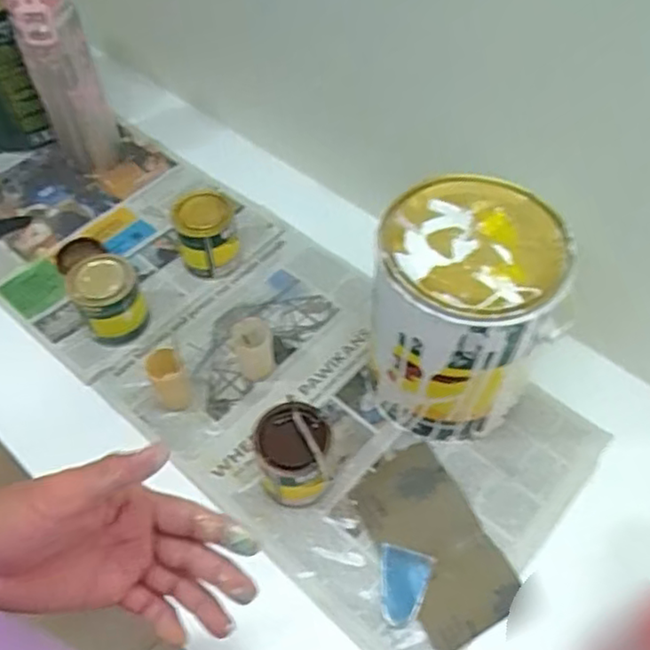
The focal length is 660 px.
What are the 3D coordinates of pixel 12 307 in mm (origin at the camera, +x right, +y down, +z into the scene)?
(-362, -20, 763)

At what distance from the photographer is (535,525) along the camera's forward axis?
59.9cm

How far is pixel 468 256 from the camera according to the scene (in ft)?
1.739

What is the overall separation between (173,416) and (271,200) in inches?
15.83

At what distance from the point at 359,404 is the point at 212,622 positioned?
31.5cm

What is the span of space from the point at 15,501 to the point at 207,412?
32.0 centimetres

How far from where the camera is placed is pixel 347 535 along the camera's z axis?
1.985 feet

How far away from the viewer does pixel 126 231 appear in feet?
2.703

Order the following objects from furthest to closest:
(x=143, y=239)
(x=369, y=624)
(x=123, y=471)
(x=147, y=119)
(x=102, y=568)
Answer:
(x=147, y=119) > (x=143, y=239) > (x=369, y=624) > (x=102, y=568) > (x=123, y=471)

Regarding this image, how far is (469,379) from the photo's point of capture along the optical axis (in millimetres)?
557

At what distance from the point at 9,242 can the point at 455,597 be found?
2.141ft

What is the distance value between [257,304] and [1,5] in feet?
1.397

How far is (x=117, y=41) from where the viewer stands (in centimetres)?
91.0

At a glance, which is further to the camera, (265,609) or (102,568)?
(265,609)

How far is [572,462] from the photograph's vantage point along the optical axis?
63.2 cm

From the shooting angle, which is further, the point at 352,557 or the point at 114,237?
the point at 114,237

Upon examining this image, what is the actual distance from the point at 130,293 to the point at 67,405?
0.336 m

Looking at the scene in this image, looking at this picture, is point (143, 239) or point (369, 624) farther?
point (143, 239)

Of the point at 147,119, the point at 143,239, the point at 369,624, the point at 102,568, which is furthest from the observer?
the point at 147,119

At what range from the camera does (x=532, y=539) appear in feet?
1.945

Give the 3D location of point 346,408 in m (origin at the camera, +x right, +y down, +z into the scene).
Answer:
(0.023, 0.086, 0.685)

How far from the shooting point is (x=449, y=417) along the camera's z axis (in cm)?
62.0

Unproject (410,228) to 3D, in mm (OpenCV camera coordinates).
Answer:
(71, -80, 547)
